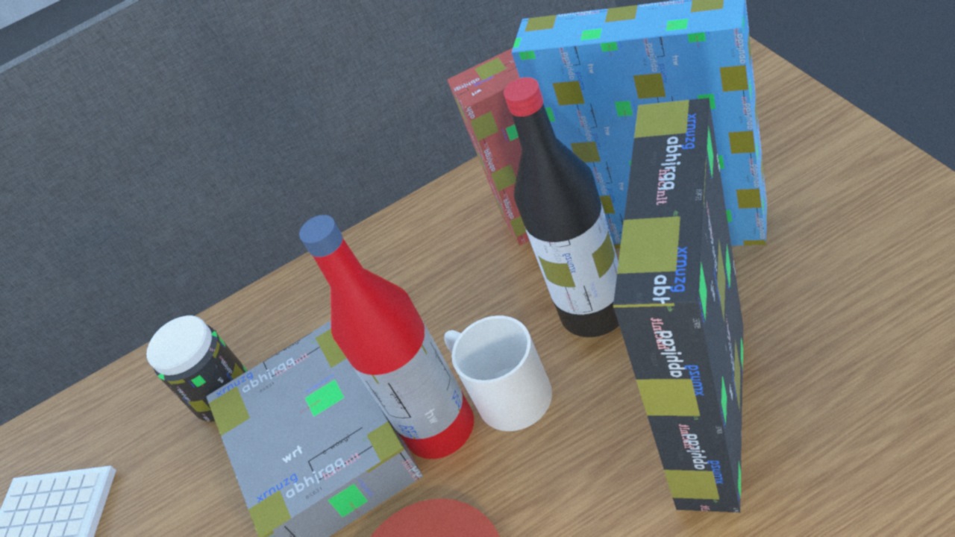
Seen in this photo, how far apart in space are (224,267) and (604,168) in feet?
2.772

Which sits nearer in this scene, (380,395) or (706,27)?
(706,27)

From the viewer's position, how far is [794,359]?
882 mm

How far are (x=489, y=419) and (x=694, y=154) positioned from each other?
36.6 cm

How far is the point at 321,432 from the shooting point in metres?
0.918

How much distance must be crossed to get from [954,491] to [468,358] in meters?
0.441

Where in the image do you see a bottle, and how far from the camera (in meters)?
[390, 347], 0.800 meters

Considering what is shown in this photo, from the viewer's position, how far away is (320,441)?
0.911 meters

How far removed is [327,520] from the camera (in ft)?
2.918

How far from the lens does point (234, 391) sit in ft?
3.245

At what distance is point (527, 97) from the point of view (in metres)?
0.769

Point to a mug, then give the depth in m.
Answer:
(494,359), 0.956 m

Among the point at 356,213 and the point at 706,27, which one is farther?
the point at 356,213

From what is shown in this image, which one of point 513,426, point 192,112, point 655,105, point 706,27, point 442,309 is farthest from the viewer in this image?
point 192,112

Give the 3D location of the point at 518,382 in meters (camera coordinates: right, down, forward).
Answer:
(0.039, 0.107, 0.873)

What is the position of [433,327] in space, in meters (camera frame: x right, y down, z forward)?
(-0.050, 0.066, 1.044)

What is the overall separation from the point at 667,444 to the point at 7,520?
737 mm

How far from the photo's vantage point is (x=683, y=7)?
2.701 feet

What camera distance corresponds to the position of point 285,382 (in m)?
0.975
